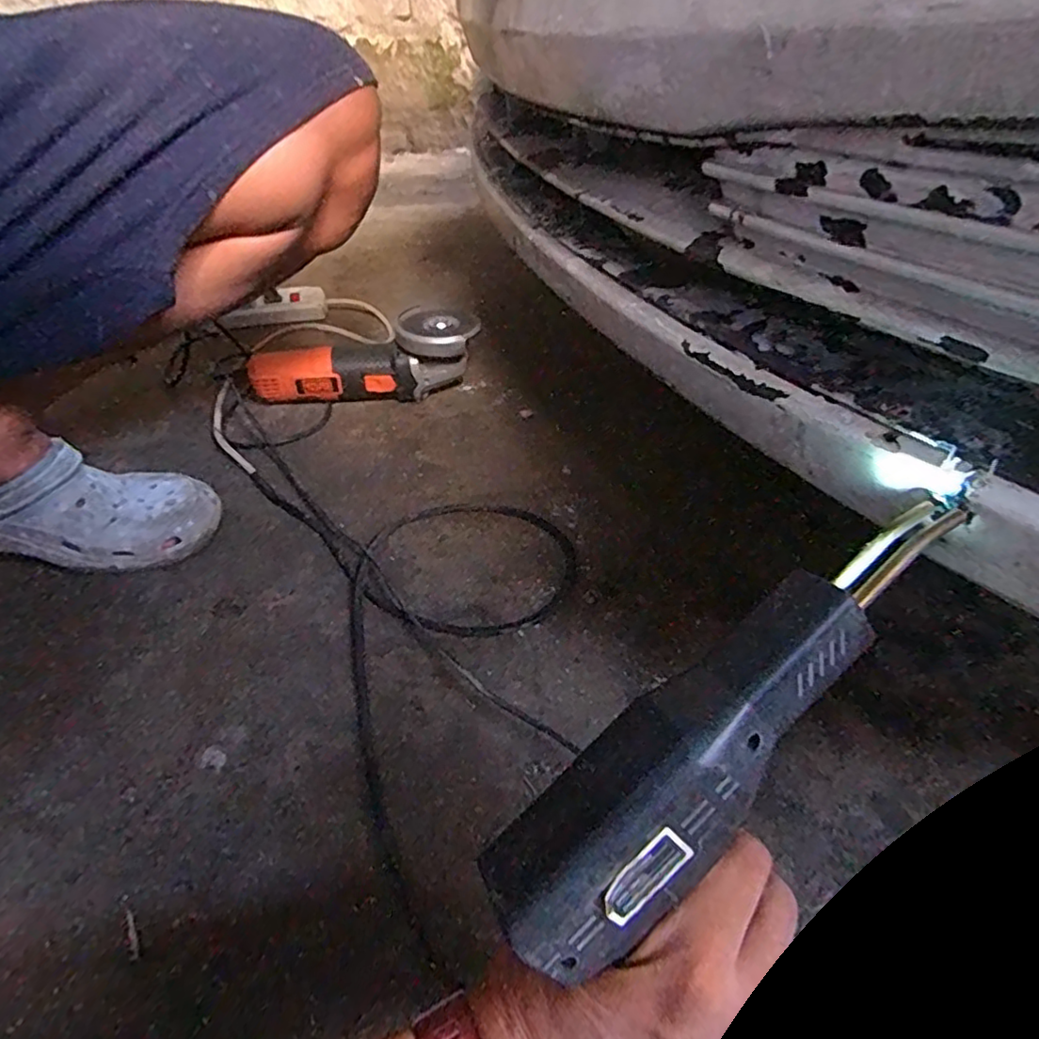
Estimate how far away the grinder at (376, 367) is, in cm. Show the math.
Opposite edges: (249, 392), (480, 328)
Physical size ≈ 30.6 cm
Apparent size = √((480 − 249)² + (392 − 328)²) = 240 px
Focal length ≈ 610 px
Distance = focal length × physical size / apparent size = 610 × 30.6 / 240 = 77.8 cm
